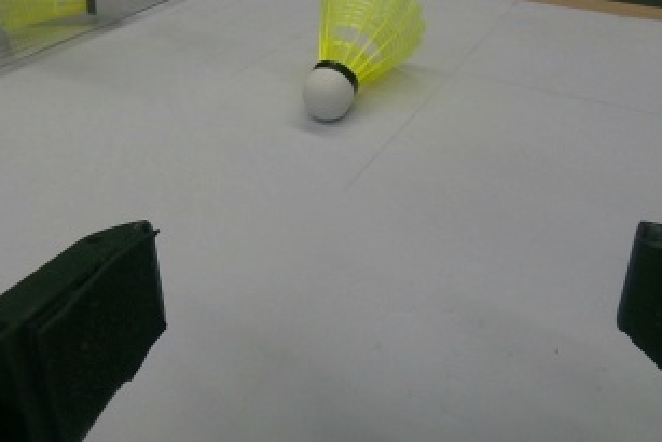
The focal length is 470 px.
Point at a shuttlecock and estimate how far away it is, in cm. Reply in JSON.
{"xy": [371, 24], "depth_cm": 24.8}
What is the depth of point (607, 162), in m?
0.223
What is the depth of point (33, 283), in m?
0.064
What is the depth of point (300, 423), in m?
0.133
